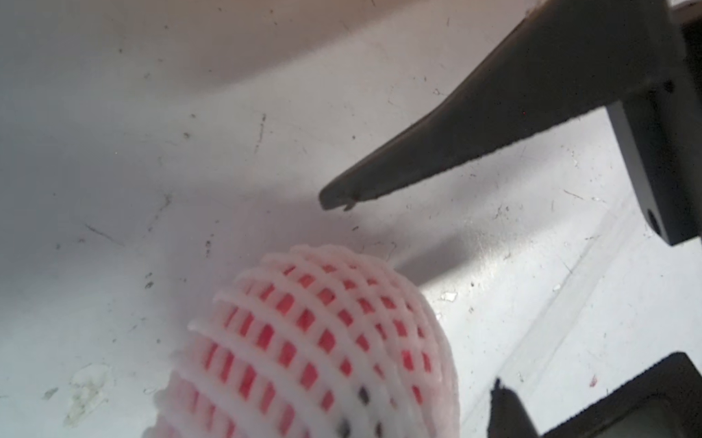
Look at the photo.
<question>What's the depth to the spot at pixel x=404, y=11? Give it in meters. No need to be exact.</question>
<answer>0.17 m</answer>
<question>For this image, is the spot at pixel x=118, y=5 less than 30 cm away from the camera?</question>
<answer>yes</answer>
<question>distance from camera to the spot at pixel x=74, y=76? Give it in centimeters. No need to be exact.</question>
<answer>15 cm</answer>
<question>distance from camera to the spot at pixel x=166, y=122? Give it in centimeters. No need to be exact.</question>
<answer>16 cm</answer>
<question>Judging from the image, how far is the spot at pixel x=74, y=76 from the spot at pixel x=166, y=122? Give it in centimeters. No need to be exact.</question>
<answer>3 cm</answer>
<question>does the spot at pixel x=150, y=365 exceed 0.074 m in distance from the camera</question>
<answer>yes</answer>
